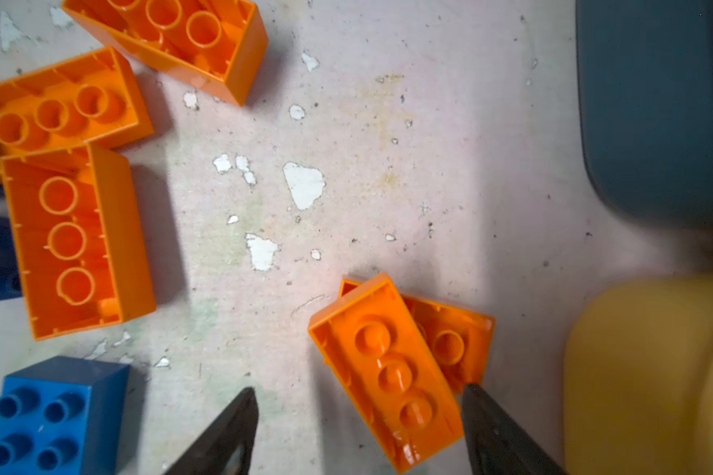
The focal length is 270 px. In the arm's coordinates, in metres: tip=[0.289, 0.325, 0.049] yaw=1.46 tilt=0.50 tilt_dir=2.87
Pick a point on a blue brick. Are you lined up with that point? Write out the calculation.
Blue brick: pixel (60, 403)
Going straight down, the gripper lands at: (352, 396)
Error right in the image ≈ -0.108 m
Error up in the image ≈ -0.005 m
Image right, in the arm's axes = (cos(yaw), sin(yaw)) = (cos(1.46), sin(1.46)) = (0.111, 0.994)
Image up, in the arm's axes = (-sin(yaw), cos(yaw)) = (-0.994, 0.111)
Move = error right × image right + error up × image up = -0.108 × (0.111, 0.994) + (-0.005) × (-0.994, 0.111) = (-0.007, -0.108) m
New position = tip + move = (0.289, 0.325) + (-0.007, -0.108) = (0.282, 0.217) m
Length of the move = √((-0.007)² + (-0.108)²) = 0.108 m
Lined up (within 0.02 m)? 0.108 ≥ 0.02, so no
